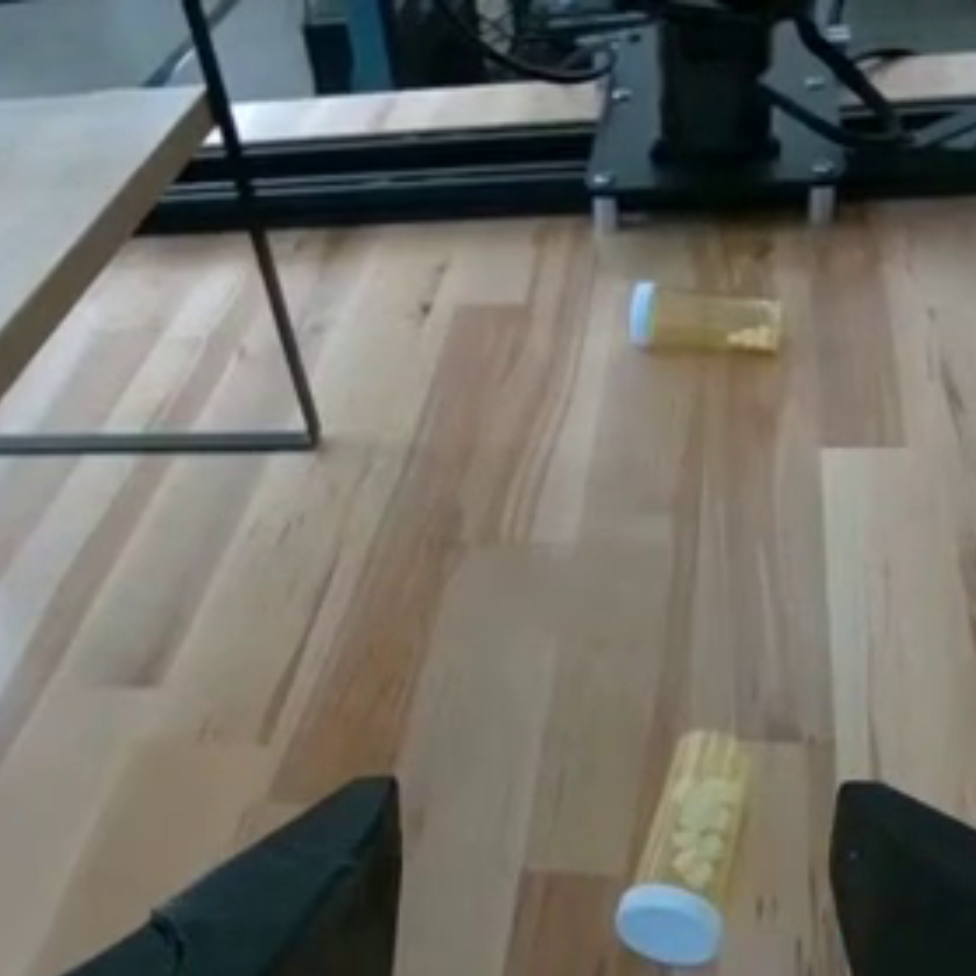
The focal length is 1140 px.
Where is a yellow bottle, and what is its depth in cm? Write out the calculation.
Location: (673, 904)
Opposite edges: (647, 840), (733, 856)
Size in the image = √((733 − 647)² + (856 − 840)²) = 87 px
True size ≈ 2.3 cm
Depth = focal length × true size / size in the image = 1140 × 2.3 / 87 = 30.1 cm
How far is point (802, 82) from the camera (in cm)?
55.4
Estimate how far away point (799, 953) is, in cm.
28.9
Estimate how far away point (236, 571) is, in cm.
41.8
